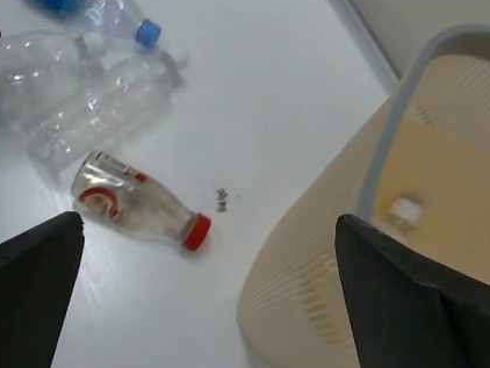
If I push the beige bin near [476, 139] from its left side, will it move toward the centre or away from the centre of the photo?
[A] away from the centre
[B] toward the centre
A
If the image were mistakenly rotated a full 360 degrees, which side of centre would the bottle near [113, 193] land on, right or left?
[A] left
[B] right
A
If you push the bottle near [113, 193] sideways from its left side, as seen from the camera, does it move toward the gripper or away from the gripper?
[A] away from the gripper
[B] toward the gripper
B
